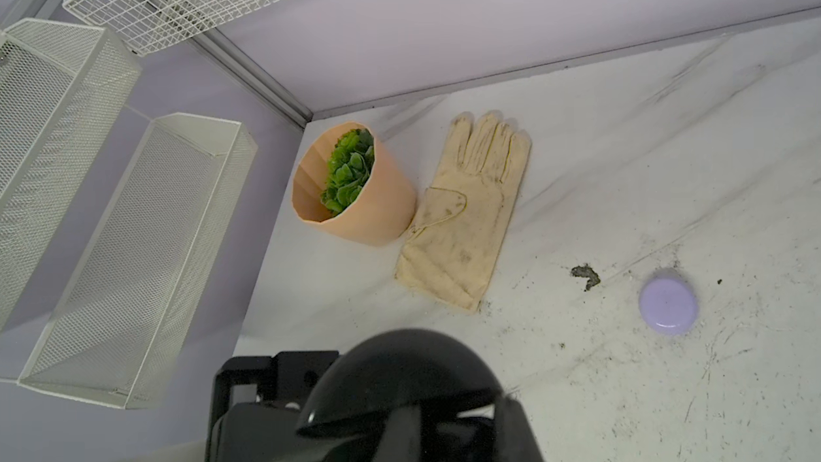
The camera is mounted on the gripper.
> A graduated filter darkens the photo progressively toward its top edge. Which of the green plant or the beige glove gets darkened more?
the green plant
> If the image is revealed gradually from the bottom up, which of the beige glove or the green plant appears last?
the green plant
